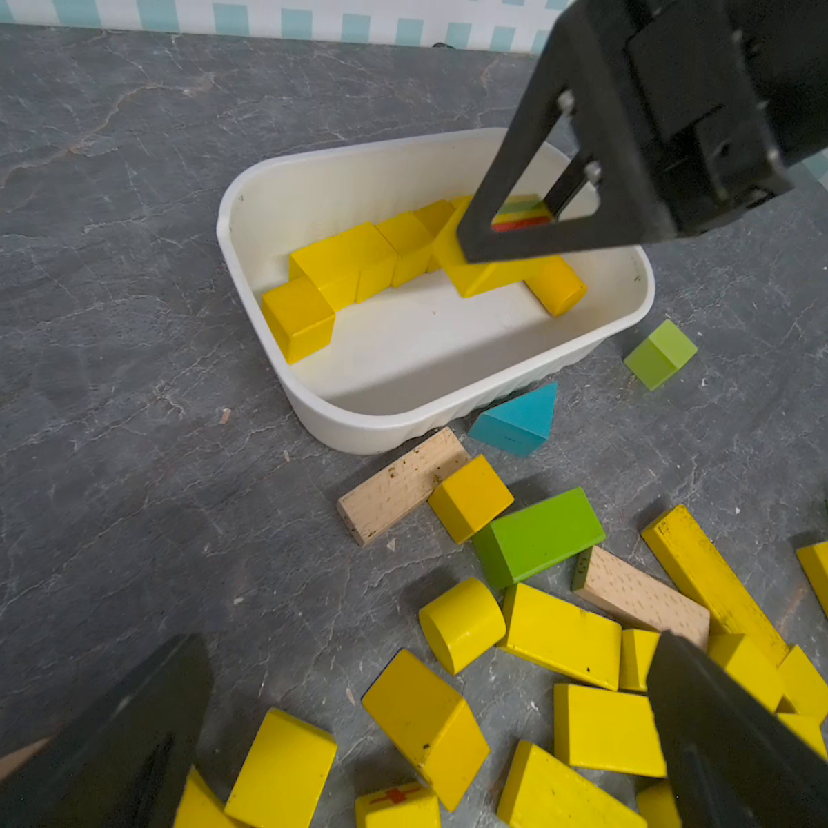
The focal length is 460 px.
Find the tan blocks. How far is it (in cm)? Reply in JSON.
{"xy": [399, 488], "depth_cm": 24.3}
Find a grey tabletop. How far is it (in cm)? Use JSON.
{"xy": [7, 358], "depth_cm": 23.5}
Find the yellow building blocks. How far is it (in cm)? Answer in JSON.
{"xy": [563, 635], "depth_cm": 22.8}
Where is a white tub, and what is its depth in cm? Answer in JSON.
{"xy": [438, 344], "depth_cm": 30.4}
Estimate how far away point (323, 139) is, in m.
0.368
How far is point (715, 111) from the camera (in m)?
0.114
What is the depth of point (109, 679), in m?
0.189
